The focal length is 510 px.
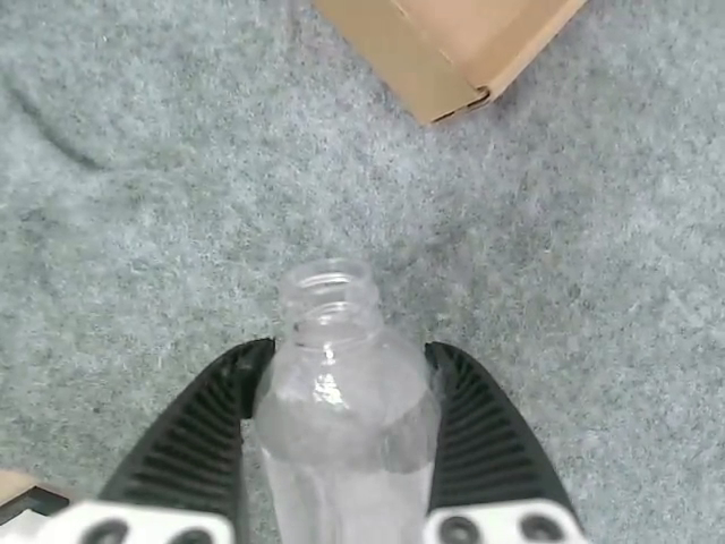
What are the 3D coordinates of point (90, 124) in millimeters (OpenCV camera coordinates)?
(-100, -53, 181)

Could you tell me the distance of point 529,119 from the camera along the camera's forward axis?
0.224 meters

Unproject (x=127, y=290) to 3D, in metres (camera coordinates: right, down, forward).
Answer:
(-0.091, 0.007, 0.190)

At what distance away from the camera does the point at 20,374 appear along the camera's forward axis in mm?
183

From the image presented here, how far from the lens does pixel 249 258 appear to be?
0.199m

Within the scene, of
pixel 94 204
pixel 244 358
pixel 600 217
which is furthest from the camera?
pixel 600 217

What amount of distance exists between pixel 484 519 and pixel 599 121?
0.687ft

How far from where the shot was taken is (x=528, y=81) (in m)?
0.223

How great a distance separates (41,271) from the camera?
0.596 feet

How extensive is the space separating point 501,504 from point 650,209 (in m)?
0.210

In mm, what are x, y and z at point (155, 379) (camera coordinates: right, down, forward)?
(-82, 40, 194)

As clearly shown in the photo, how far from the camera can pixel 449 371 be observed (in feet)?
0.398

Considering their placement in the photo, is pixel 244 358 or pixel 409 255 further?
pixel 409 255

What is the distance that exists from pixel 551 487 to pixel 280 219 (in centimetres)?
14.5

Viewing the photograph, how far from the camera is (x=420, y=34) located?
160 millimetres

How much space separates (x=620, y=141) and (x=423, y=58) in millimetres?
121

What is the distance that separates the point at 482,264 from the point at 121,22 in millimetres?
166

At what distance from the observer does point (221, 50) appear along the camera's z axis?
0.190 meters

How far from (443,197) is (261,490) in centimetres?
13.6

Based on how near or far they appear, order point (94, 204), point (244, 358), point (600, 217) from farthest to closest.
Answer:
1. point (600, 217)
2. point (94, 204)
3. point (244, 358)

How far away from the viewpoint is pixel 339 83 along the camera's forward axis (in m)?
0.202

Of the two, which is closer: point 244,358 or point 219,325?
point 244,358
